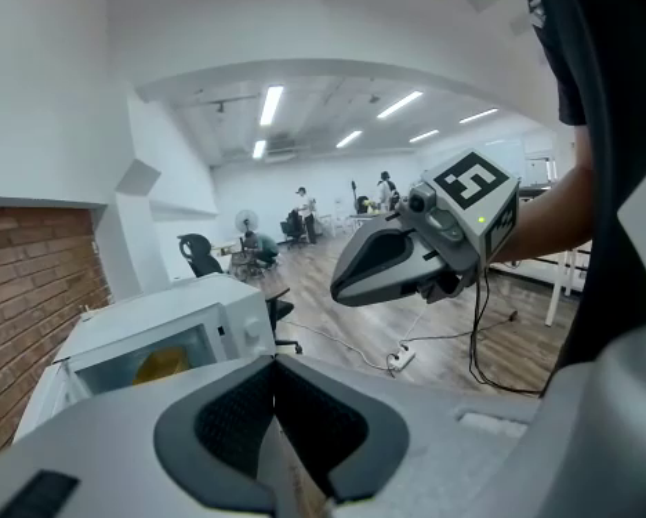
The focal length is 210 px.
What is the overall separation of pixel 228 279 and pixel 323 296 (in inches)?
90.82

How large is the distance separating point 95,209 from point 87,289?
44.2 centimetres

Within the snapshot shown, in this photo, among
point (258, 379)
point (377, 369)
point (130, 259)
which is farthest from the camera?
point (377, 369)

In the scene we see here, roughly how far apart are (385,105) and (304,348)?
4.632m

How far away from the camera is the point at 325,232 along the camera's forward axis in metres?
5.352

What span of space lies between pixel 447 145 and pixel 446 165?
6.622 m

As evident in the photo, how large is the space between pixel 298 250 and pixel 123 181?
4.878 m

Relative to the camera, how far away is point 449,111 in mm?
4046

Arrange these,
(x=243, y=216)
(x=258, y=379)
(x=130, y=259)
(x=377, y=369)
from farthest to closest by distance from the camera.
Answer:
1. (x=243, y=216)
2. (x=377, y=369)
3. (x=130, y=259)
4. (x=258, y=379)

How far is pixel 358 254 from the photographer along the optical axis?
0.710ft

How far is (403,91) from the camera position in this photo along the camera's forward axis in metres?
3.291

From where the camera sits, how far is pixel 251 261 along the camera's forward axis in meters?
4.164

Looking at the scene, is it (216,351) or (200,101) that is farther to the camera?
(200,101)

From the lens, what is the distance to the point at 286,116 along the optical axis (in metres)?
3.518

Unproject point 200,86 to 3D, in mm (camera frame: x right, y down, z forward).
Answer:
(-745, -1153, 958)

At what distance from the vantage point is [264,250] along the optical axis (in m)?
4.228

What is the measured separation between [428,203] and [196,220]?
12.677 feet

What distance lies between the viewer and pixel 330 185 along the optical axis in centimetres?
519.1

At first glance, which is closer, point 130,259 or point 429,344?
point 130,259

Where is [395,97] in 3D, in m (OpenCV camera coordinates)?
(1.562, -3.095, 3.470)

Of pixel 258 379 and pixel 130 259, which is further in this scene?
pixel 130 259

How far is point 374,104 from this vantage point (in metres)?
3.647

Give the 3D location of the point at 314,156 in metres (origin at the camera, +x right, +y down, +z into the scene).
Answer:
(-0.155, -2.589, 4.973)
